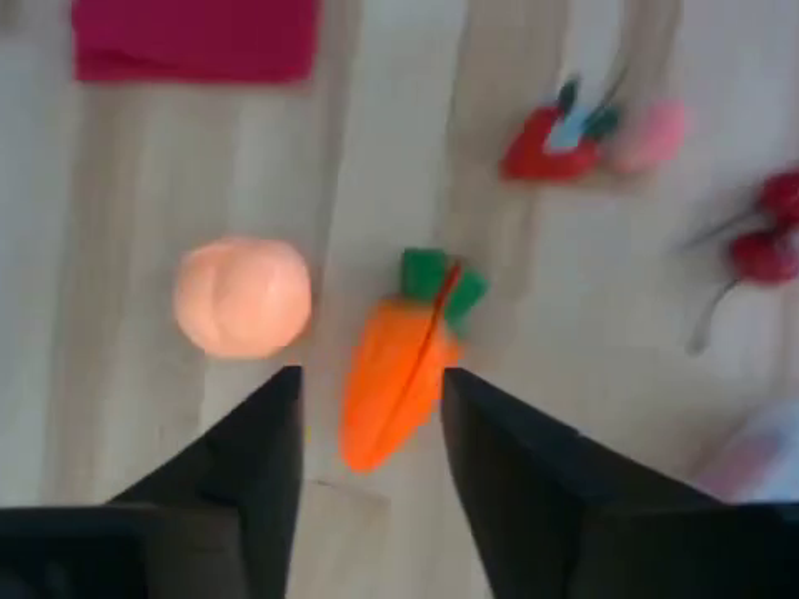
- Sweeping across the picture rightward, which of the round peach-colored fruit at <243, 285> or the cherry at <768, 258> gets touched first?
A: the cherry
B: the round peach-colored fruit
- B
- Seen from the camera, does reaching the cherry at <768, 258> from its left put the hand between the round peach-colored fruit at <243, 285> and the cherry at <768, 258>?
A: no
B: yes
- B
